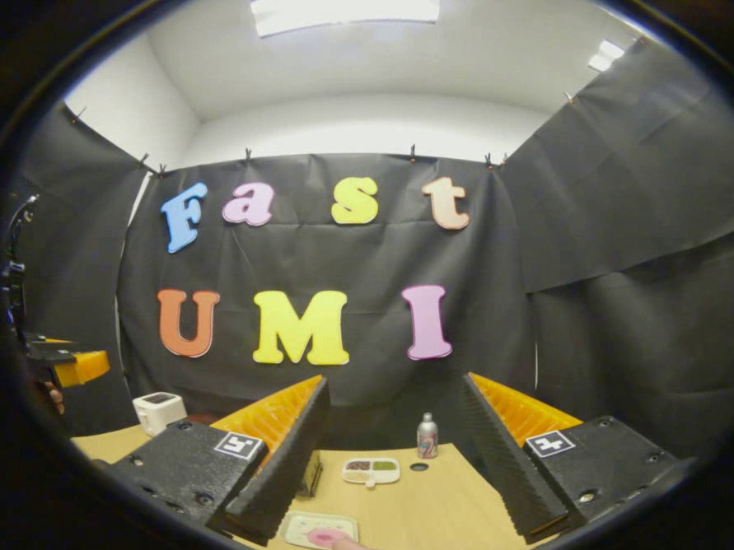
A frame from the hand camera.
Operator: The spot at <306, 251> is how far from the camera?
[1] 3.350 m
[2] 6.238 m
[3] 1.799 m
[4] 0.966 m
Robot: 4
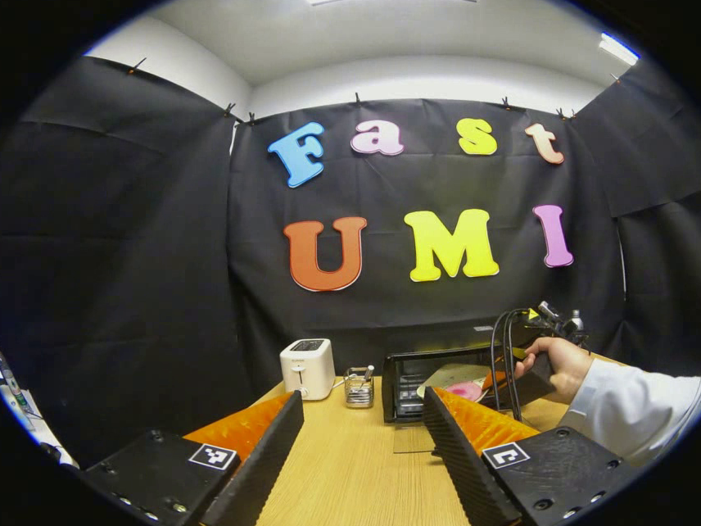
Operator: The spot at <226, 451> is how far from the camera?
[1] 0.031 m
[2] 0.062 m
Robot: 2
